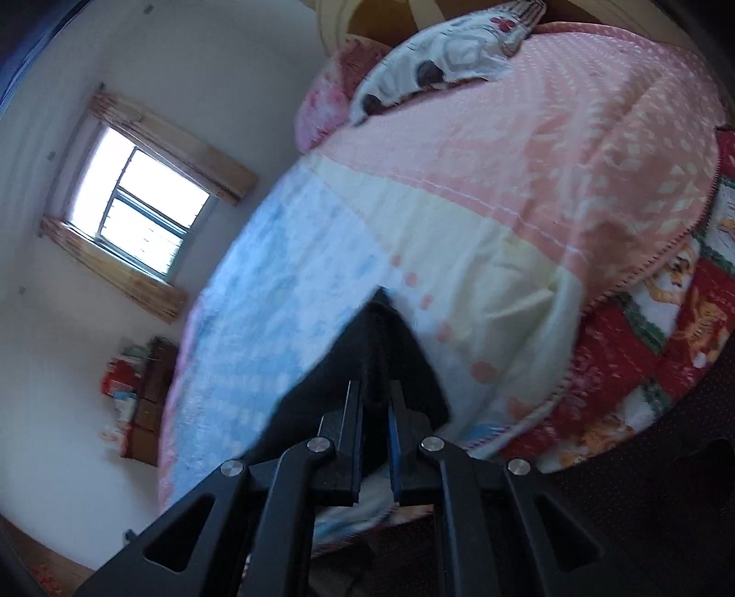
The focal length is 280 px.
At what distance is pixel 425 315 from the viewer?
18.0cm

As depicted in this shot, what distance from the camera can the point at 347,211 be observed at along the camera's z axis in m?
0.443

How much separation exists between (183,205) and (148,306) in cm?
101.5

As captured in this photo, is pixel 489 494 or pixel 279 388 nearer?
pixel 489 494

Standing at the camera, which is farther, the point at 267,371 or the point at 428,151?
the point at 267,371

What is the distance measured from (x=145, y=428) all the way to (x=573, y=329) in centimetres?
252.8

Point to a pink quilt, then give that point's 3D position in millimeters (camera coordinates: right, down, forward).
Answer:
[551, 137], at (137, -136, 149)

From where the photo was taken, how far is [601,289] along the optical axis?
0.105 meters

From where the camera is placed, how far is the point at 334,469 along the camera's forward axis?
70 mm

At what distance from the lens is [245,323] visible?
58.6 centimetres

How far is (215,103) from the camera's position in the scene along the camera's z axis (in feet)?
5.074

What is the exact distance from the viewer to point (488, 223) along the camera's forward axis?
16.8 cm

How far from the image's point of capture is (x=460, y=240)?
0.609ft

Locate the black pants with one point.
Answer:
(367, 348)

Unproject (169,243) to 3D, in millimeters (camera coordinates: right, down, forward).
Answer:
(-1894, -684, 2099)

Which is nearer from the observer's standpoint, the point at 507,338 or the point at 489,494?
the point at 489,494

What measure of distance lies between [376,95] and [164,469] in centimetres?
136.3

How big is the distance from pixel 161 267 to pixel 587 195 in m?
3.009

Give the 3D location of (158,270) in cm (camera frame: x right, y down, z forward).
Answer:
(-207.4, -44.7, 216.9)
